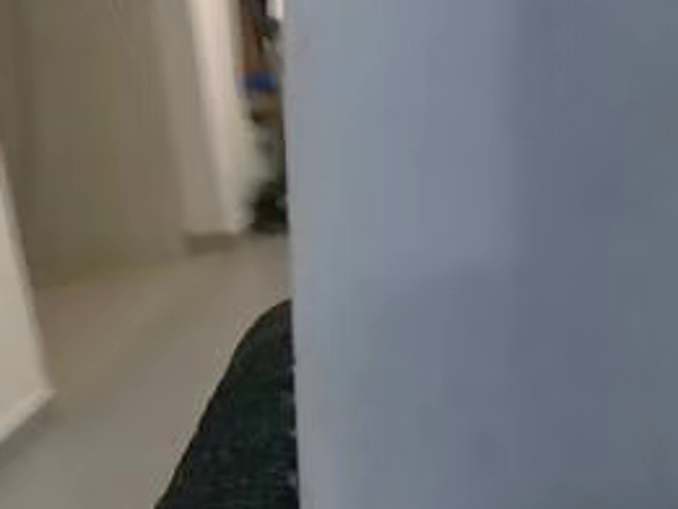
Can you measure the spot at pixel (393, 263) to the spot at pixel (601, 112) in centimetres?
1.4 centimetres
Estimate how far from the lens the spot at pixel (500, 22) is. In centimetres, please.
5.5 centimetres
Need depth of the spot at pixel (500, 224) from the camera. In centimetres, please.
5.6 centimetres
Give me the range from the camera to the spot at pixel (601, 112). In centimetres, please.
5.4 centimetres
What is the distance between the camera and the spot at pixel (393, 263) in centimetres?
5.7 centimetres
